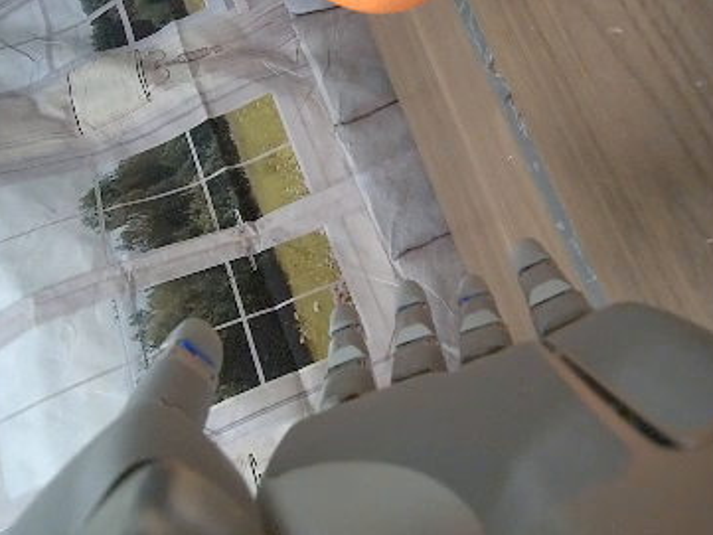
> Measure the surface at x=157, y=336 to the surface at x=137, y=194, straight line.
18.7 centimetres
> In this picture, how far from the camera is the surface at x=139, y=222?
54.5 centimetres
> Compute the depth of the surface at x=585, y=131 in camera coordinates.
21.6 centimetres
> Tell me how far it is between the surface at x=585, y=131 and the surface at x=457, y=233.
29.0 centimetres
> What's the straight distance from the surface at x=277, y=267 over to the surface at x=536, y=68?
36.8 centimetres
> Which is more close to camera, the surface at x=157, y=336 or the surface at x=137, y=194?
The surface at x=157, y=336
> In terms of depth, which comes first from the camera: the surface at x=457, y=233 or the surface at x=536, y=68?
The surface at x=536, y=68
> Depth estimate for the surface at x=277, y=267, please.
53.5 centimetres
